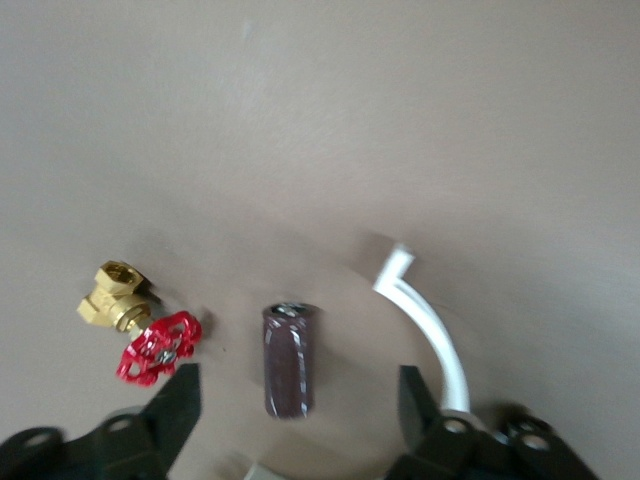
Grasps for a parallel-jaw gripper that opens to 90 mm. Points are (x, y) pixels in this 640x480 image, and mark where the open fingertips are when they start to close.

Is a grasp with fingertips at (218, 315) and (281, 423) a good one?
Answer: No

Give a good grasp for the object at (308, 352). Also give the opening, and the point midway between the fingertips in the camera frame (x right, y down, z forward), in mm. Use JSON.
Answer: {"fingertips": [[253, 353], [330, 354]], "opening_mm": 48, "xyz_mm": [-19, 67, 237]}

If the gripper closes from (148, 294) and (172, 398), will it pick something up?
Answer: Yes

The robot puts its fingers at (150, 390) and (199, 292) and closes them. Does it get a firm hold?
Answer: Yes

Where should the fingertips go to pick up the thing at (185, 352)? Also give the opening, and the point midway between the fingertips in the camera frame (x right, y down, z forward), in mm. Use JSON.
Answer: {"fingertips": [[160, 404], [179, 274]], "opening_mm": 87, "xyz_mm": [-94, 60, 236]}

